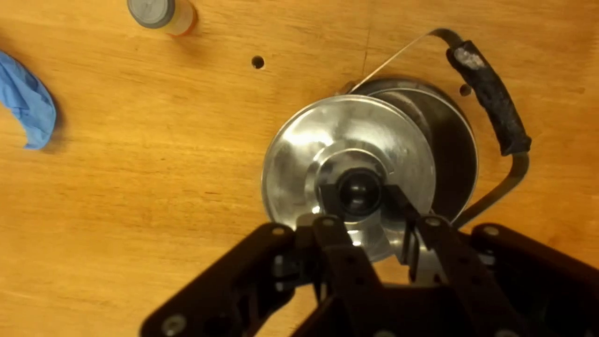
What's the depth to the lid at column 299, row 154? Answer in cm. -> Maybe 17.5 cm.
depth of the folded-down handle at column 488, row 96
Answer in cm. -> The depth is 19.7 cm.
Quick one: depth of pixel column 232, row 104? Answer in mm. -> That's 264 mm.
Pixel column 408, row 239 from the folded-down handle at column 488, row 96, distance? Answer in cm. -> They're about 12.0 cm apart.
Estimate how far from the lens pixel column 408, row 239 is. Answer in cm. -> 12.4 cm from the camera.
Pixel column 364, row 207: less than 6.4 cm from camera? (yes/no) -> no
